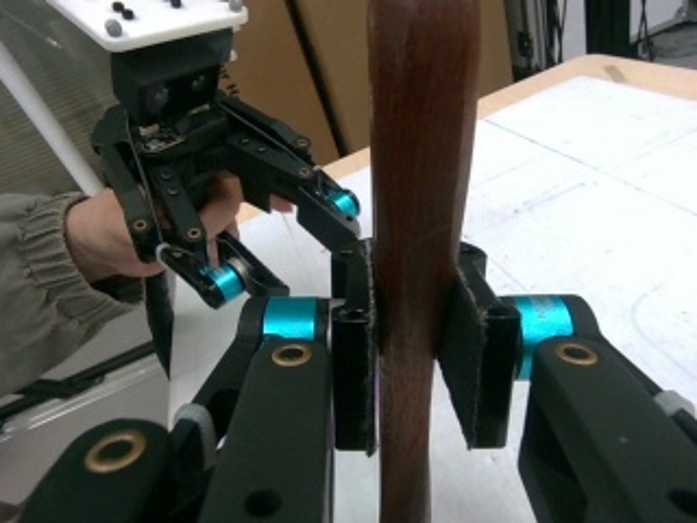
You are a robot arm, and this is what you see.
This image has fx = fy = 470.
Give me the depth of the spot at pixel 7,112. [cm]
208.9 cm

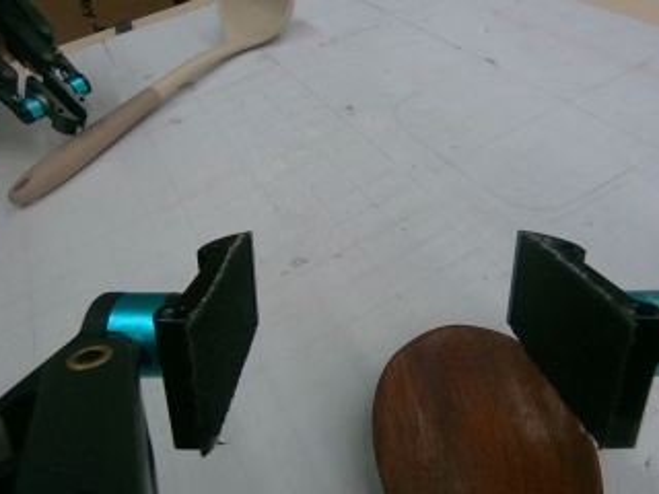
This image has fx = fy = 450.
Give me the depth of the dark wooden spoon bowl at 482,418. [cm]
15.6 cm

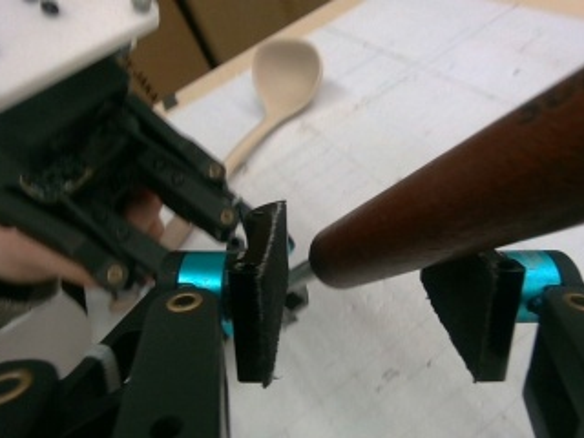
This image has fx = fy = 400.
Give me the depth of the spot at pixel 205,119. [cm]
46.8 cm

